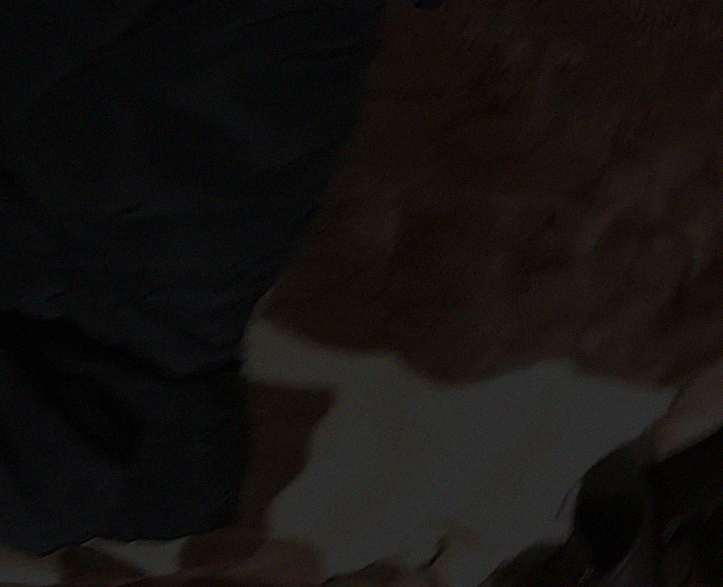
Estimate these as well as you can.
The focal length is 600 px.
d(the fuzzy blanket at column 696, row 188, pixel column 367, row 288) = 158 millimeters
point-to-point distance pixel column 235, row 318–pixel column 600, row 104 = 162 millimeters
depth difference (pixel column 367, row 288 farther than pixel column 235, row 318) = 42 millimeters
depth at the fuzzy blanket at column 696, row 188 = 234 millimeters
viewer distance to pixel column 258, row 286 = 216 millimeters
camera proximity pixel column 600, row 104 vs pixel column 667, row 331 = pixel column 600, row 104
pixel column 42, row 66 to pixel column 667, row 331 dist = 342 millimeters
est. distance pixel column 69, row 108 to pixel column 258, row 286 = 93 millimeters
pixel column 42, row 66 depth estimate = 145 millimeters
